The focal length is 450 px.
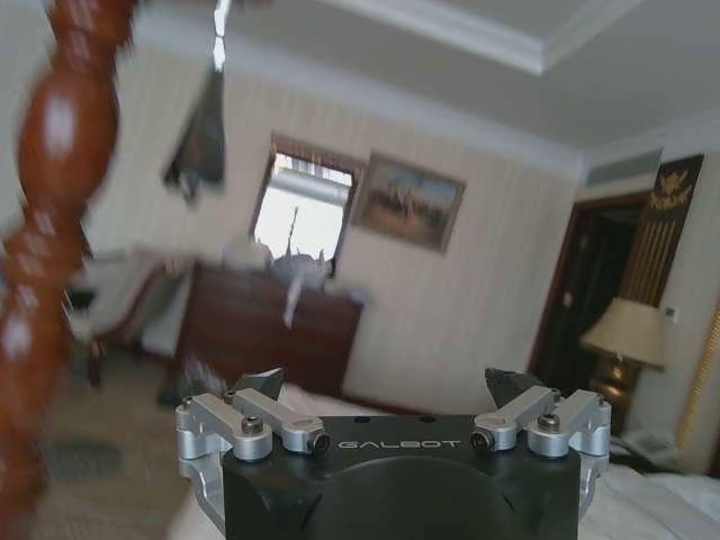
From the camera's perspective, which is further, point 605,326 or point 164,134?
point 164,134

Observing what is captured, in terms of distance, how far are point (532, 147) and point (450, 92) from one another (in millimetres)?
944

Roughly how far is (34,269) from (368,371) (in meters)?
3.309

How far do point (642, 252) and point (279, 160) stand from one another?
2585 millimetres

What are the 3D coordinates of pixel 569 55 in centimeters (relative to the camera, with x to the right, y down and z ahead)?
(111.8, -118.7, 237.1)

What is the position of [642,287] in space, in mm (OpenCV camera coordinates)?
(1742, 72, 2734)

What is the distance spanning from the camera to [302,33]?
2.918 meters

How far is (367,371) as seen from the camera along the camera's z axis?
3.616 m

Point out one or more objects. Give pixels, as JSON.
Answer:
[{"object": "clothes hanger", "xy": [199, 134]}]

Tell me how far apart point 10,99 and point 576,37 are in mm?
3735

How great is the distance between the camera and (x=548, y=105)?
9.912 ft

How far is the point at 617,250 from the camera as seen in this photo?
3.457 m

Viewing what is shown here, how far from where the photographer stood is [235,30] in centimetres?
313.3

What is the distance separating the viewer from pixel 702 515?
141.5cm

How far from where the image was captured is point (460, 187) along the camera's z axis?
361.6cm

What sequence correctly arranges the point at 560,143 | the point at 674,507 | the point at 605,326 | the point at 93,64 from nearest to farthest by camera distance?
the point at 93,64 → the point at 674,507 → the point at 605,326 → the point at 560,143

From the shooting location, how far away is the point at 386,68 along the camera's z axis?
3097 mm

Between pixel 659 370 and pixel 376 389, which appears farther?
pixel 376 389
